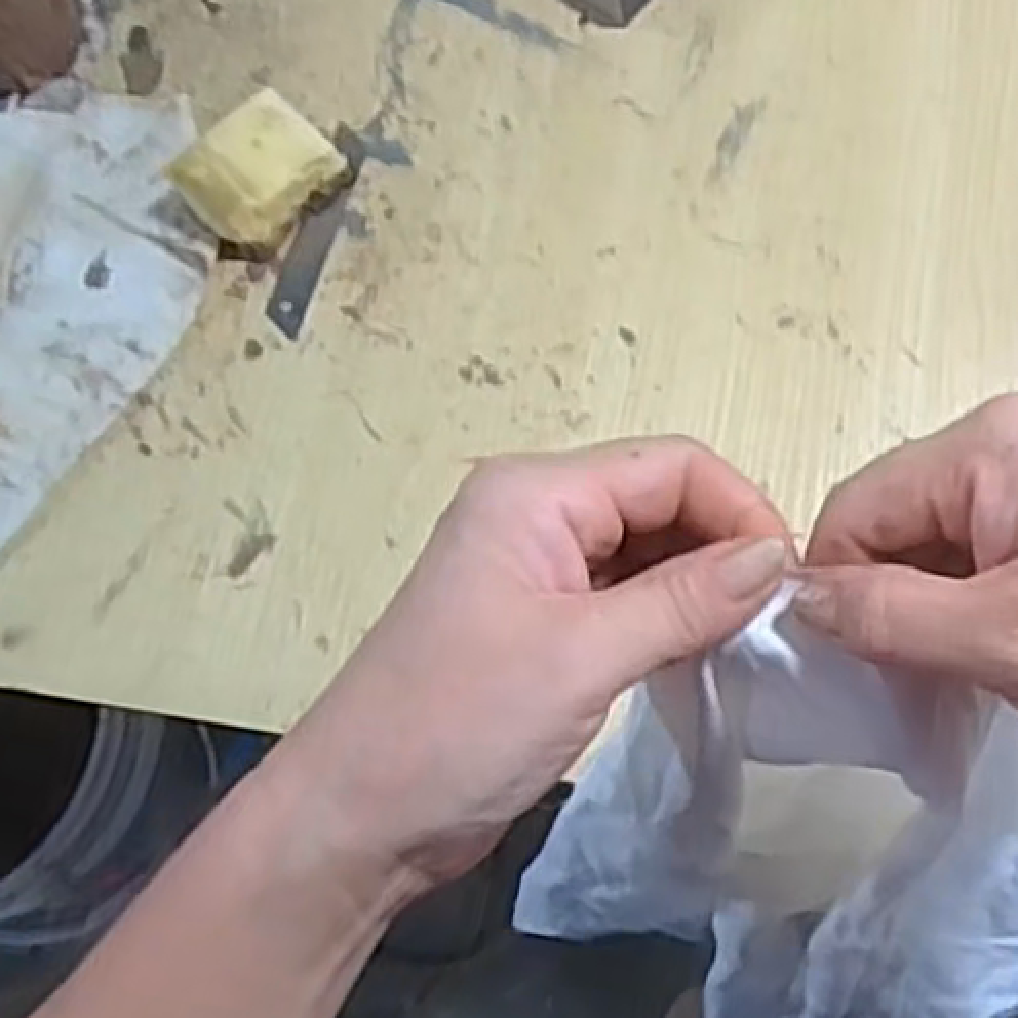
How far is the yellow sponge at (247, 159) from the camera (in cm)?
54.7
